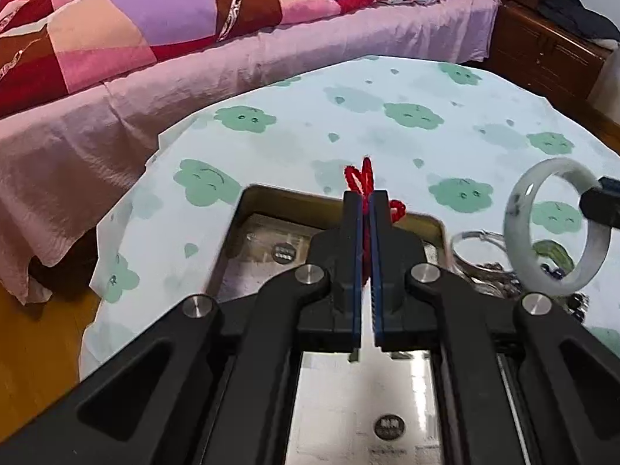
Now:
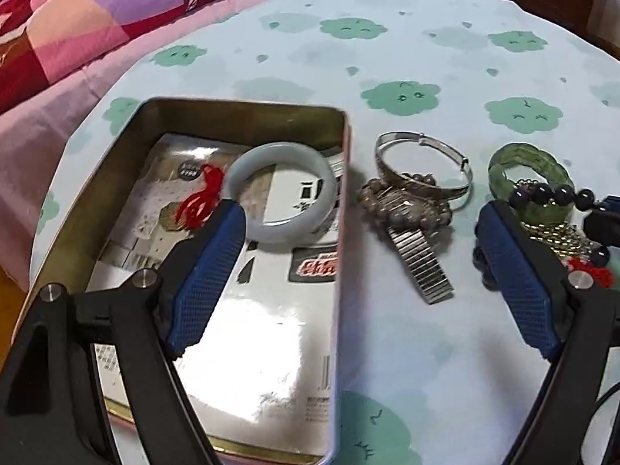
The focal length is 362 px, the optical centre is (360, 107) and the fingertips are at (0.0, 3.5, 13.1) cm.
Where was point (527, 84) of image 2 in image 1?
[559, 188]
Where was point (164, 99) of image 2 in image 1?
[267, 186]
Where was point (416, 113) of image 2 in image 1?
[475, 211]
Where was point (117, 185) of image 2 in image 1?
[220, 270]
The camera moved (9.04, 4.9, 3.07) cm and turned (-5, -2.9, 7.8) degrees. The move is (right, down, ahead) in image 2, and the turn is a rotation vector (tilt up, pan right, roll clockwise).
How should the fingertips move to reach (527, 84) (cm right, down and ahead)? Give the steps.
Same point in image 1: (559, 188)
Lens distortion: too large to triangulate
Depth ~ 31.9 cm
Right of the camera ~ 15.9 cm
Down from the camera ~ -2.2 cm
From the fingertips = (right, down, depth) - fingertips = (15.9, -2.2, 31.9) - (0.0, 3.5, 13.1) = (15.9, -5.7, 18.8) cm
Between the fingers? no
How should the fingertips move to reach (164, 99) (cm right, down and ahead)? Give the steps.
Same point in image 1: (267, 186)
Lens distortion: too large to triangulate
Depth ~ 22.9 cm
Right of the camera ~ -13.8 cm
Down from the camera ~ -0.6 cm
From the fingertips = (right, down, depth) - fingertips = (-13.8, -0.6, 22.9) - (0.0, 3.5, 13.1) = (-13.8, -4.1, 9.8) cm
Between the fingers? no
